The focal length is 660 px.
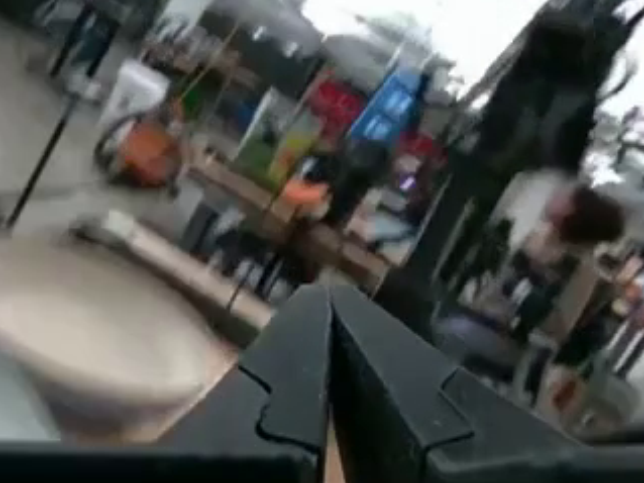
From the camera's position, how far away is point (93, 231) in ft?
2.581

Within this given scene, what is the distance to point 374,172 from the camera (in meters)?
1.992

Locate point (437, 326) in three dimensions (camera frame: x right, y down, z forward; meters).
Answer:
(0.119, 0.088, 0.704)

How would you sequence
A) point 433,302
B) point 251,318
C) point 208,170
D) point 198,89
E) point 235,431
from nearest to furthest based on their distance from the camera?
point 235,431 → point 433,302 → point 251,318 → point 208,170 → point 198,89

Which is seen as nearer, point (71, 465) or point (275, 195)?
point (71, 465)

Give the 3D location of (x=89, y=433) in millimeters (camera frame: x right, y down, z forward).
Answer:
(-140, 115, 390)

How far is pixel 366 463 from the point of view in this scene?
8.1 centimetres

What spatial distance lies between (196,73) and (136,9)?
2.498ft

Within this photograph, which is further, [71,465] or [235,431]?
[235,431]

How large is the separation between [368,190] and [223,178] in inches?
17.73

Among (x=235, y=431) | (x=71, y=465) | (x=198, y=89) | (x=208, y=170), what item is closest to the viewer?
(x=71, y=465)

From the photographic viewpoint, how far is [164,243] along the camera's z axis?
2.994 ft

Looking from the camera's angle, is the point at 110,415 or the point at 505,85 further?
the point at 505,85

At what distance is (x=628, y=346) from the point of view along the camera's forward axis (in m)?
3.856

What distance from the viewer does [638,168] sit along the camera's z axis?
1.511ft

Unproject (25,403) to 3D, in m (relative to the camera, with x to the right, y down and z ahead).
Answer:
(-0.150, 0.081, 0.324)

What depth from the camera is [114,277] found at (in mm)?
535

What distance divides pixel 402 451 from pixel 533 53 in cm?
45.3

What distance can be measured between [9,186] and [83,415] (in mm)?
3269

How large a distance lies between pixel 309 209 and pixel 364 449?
185.9 cm

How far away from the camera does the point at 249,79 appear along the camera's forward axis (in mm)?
5190

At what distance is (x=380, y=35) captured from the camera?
5103mm

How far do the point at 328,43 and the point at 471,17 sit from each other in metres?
1.122
